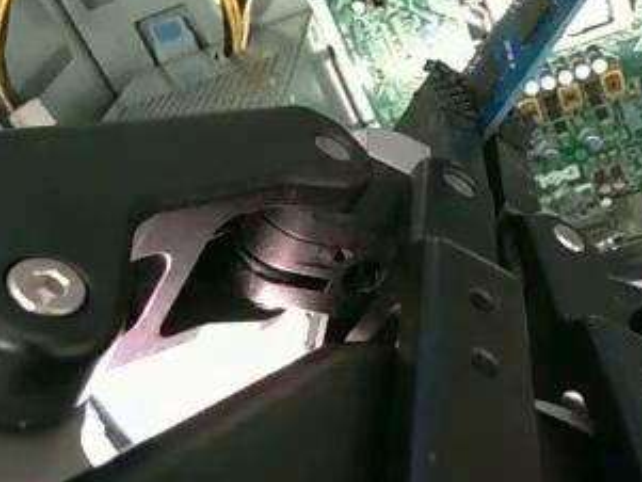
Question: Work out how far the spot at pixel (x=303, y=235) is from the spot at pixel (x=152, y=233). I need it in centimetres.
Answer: approximately 2.5 cm

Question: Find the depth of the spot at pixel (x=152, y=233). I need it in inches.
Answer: approximately 3.6 in

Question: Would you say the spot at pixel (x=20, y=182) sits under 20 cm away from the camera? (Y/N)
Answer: Y

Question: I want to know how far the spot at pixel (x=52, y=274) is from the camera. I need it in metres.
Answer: approximately 0.077 m

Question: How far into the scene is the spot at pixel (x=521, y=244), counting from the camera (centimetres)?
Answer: approximately 12.0 cm

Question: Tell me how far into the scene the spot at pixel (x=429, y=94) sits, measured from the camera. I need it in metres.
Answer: approximately 0.153 m

